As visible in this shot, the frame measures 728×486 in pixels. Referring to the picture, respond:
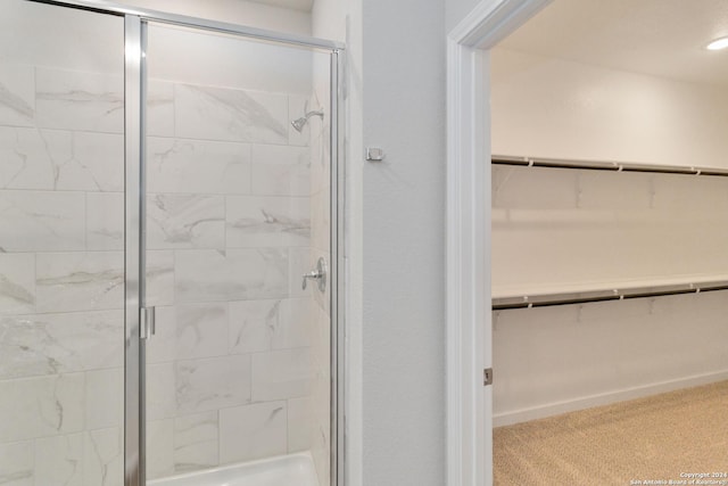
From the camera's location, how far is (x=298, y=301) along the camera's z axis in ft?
4.92

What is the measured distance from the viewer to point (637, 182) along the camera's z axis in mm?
2822

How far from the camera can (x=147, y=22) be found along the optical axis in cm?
121

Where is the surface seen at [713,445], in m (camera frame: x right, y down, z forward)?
(1.95, 1.13, 2.16)

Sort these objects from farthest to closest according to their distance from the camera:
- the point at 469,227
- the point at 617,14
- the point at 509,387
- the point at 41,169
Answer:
1. the point at 509,387
2. the point at 617,14
3. the point at 41,169
4. the point at 469,227

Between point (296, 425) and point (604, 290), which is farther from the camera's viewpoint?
point (604, 290)

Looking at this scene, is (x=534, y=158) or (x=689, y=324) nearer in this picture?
(x=534, y=158)

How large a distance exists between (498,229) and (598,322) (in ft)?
3.48

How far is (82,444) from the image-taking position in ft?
4.84

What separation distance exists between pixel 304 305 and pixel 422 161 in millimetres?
706

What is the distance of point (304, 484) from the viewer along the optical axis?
1.53 meters

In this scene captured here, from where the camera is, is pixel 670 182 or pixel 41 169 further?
pixel 670 182

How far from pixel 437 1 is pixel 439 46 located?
0.14m

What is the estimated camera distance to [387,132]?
118cm

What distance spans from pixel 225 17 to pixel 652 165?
2.76m

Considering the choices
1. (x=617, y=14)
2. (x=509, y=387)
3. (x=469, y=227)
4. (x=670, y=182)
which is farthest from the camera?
(x=670, y=182)

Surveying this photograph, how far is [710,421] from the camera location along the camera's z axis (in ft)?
8.00

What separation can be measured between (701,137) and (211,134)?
11.9 ft

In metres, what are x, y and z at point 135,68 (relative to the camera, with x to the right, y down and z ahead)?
(-0.74, -0.56, 1.26)

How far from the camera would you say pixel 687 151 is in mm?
3002

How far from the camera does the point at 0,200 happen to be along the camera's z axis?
4.60 feet

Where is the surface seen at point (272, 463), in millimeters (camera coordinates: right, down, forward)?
(-363, 875, 1540)

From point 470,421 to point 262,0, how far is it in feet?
7.37
